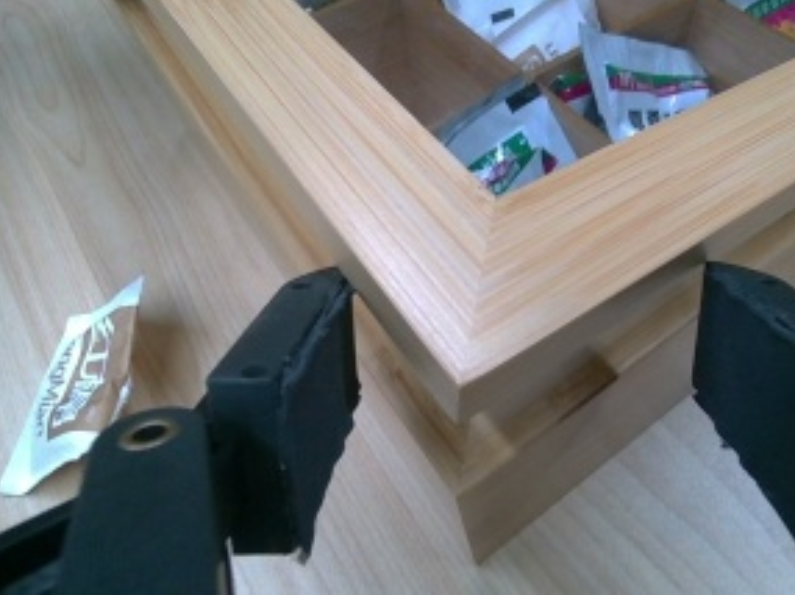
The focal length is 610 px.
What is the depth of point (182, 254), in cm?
23.6
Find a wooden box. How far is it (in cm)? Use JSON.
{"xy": [526, 287], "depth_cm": 8.2}
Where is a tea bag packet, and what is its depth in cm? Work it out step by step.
Position in the image: (84, 390)
Edge pixels: (46, 476), (129, 285)
Size in pixels = √((129 − 46)² + (476 − 285)²) = 208 px
Physical size ≈ 6.2 cm
Depth = focal length × physical size / size in pixels = 610 × 6.2 / 208 = 18.2 cm
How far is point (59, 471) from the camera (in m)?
0.189
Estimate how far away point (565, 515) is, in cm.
17.3
